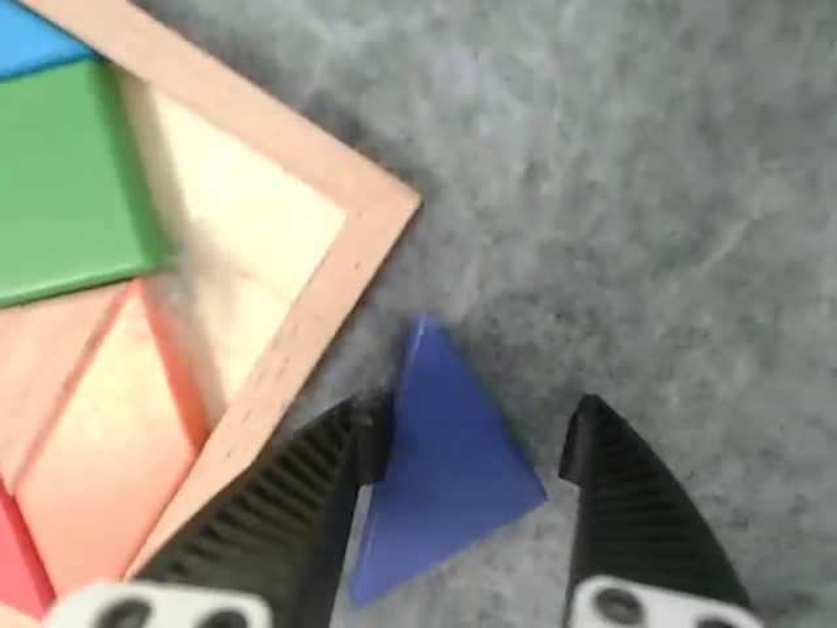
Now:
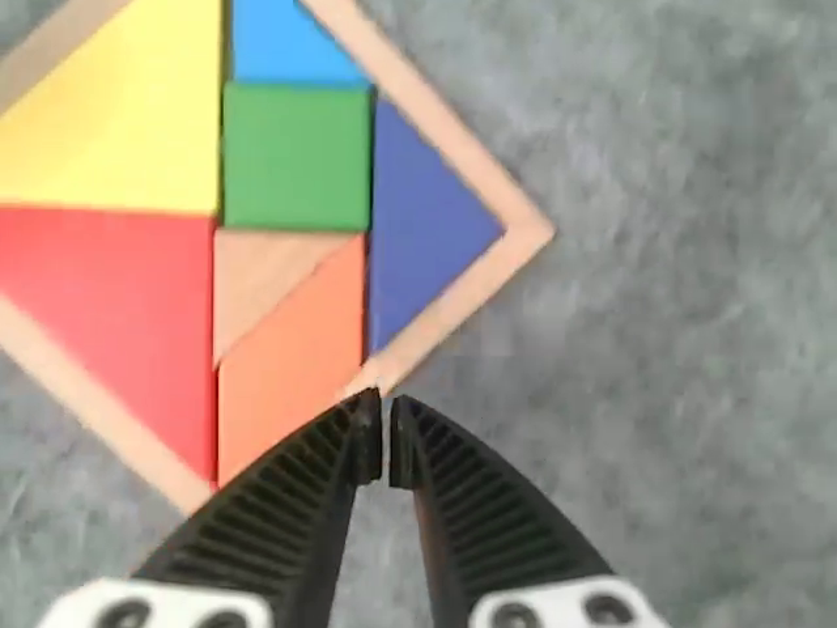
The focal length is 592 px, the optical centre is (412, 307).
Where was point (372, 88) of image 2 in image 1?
[97, 57]
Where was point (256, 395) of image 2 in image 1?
[75, 516]
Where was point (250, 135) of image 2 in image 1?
out of view
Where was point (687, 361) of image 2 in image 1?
[669, 324]
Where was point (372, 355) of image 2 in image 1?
[213, 428]
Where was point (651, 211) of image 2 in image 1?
[572, 122]
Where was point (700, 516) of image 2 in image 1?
[727, 519]
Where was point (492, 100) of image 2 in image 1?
[290, 20]
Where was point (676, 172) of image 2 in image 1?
[598, 51]
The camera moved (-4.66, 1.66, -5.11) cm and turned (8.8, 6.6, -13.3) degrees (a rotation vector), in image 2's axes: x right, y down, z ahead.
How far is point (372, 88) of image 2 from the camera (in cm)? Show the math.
Same point in image 1: (97, 57)
Lens distortion: small
Corrected for the turn = (97, 57) rotated by (-8.8, -6.6, 13.3) degrees = (85, 74)
Shift in x = 85 - 372 = -287 px
Pixels from centre = 85 - 412 = -327 px
Depth = (focal length * move right - pixels from centre * move ahead) / shift = (592 * (-4.66) - (-327) * (-5.11)) / (-287) = (-2758.72 - 1670.97) / (-287) = -4429.69 / (-287) = 15.4 cm
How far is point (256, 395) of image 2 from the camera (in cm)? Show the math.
Same point in image 1: (75, 516)
Lens distortion: small
Corrected for the turn = (75, 516) rotated by (-8.8, -6.6, 13.3) degrees = (-105, 540)
Shift in x = -105 - 256 = -361 px
Pixels from centre = -105 - 412 = -517 px
Depth = (focal length * move right - pixels from centre * move ahead) / shift = (592 * (-4.66) - (-517) * (-5.11)) / (-361) = (-2758.72 - 2641.87) / (-361) = -5400.59 / (-361) = 15.0 cm
